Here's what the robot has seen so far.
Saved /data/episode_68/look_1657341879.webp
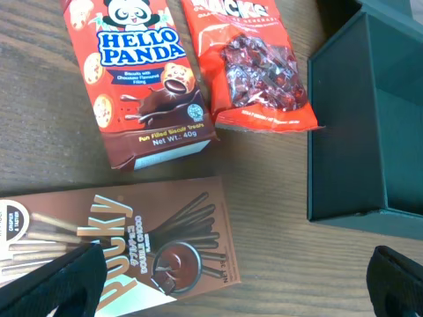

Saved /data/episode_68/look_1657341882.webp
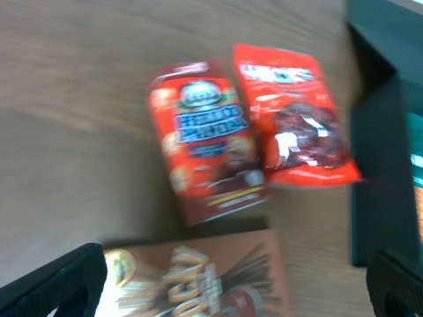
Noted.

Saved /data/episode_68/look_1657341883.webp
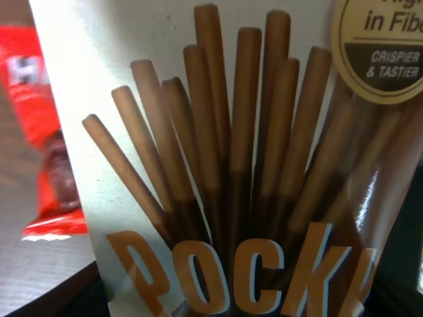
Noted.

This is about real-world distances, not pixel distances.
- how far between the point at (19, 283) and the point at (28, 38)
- ~18.7 cm.
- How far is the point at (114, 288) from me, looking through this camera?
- ~7.2 cm.
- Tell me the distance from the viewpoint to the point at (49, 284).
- ~24.0 cm.
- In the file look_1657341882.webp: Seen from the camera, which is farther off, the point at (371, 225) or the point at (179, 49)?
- The point at (179, 49).
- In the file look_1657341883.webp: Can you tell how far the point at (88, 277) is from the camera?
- ~7.1 cm.
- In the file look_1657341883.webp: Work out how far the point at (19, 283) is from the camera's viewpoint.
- ~23.5 cm.
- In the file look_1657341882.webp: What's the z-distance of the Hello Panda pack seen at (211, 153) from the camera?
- ~24.0 cm.
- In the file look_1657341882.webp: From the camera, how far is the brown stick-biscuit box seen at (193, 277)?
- ~22.1 cm.
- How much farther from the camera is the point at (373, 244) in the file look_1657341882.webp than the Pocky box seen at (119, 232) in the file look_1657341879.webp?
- 7.1 cm.
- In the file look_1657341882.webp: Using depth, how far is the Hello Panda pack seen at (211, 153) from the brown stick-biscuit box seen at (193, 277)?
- ~9.8 cm.
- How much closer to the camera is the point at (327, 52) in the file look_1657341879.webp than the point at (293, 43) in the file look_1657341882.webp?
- 7.6 cm.
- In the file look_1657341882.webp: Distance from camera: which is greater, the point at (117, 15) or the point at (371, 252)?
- The point at (117, 15).
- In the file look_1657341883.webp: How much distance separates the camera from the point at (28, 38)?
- ~21.7 cm.
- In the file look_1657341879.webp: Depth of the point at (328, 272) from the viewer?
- ~24.5 cm.
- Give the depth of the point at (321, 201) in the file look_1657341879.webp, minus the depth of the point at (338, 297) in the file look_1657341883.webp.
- 17.6 cm.
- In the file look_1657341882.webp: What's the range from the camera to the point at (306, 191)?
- ~29.2 cm.
